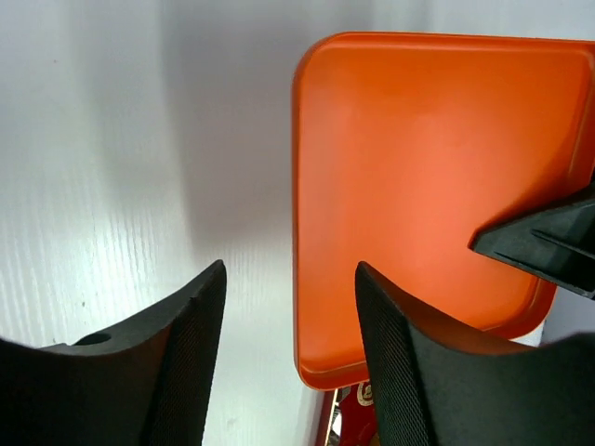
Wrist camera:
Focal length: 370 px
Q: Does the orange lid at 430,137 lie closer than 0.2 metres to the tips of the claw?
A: yes
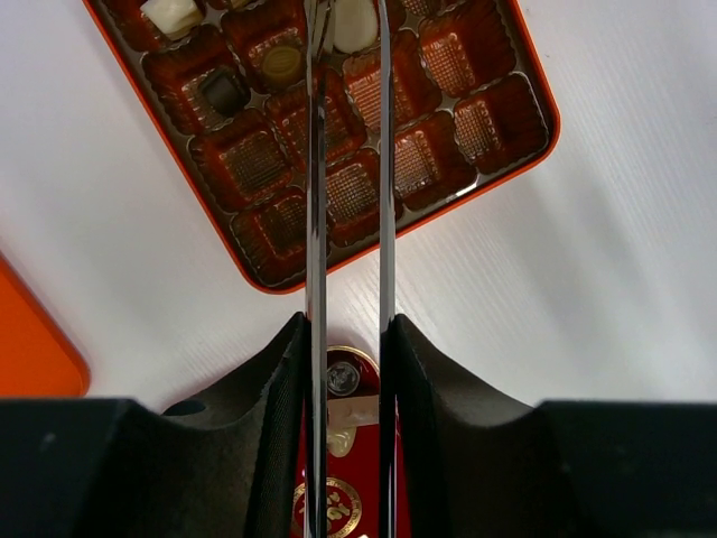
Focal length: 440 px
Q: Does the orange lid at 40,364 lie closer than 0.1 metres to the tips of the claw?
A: no
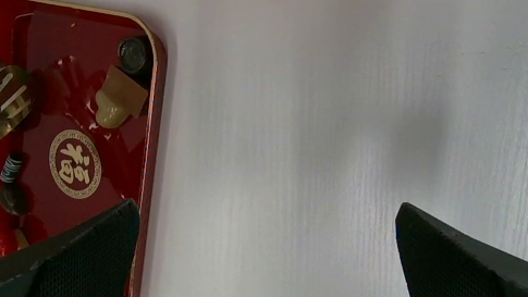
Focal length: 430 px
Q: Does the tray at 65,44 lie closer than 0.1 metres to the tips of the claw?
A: no
